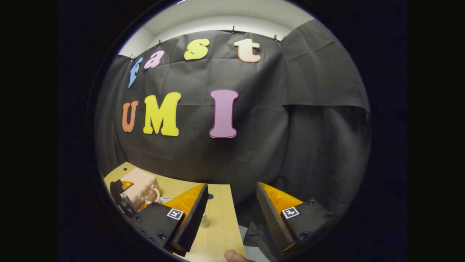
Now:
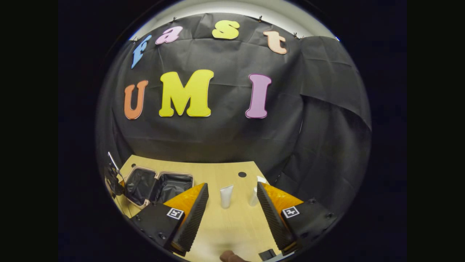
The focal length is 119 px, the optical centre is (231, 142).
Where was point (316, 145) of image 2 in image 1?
[305, 166]
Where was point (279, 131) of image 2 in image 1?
[257, 151]
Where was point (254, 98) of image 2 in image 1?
[218, 116]
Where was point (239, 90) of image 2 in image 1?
[203, 109]
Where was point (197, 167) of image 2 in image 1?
[171, 183]
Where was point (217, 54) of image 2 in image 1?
[186, 75]
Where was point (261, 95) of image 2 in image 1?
[225, 112]
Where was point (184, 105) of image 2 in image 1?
[159, 125]
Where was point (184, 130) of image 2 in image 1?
[159, 146]
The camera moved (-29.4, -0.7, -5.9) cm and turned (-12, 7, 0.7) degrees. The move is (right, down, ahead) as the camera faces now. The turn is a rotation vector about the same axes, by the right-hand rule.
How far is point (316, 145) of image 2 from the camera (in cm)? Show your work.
Match in image 1: (305, 166)
Lens distortion: too large to triangulate
Depth ≈ 78.2 cm
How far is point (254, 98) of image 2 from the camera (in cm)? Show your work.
Match in image 1: (218, 116)
Lens distortion: too large to triangulate
Depth ≈ 69.9 cm
